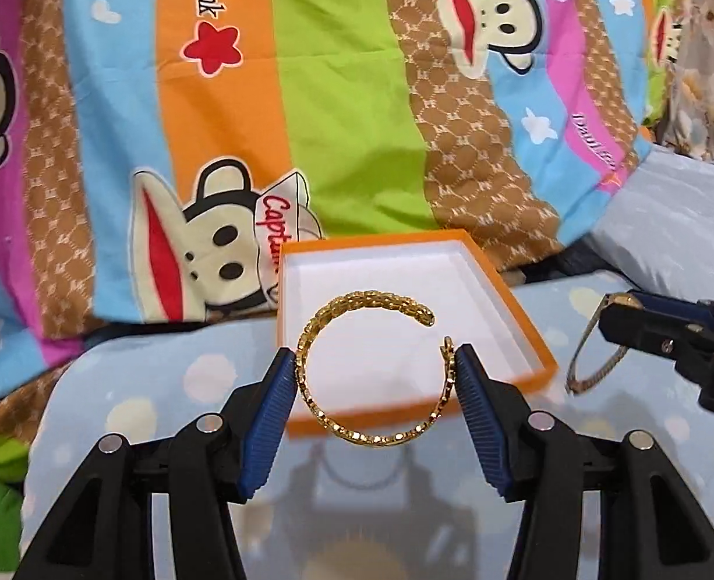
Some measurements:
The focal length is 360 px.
1. Let me know whether the point at <201, 264> is farther from the camera than 40 centimetres.
no
2. Let me know whether the point at <223, 332> is farther from the camera than 20 centimetres.
yes
3. Let me know whether the point at <105, 381> is farther from the camera than 40 centimetres.
no
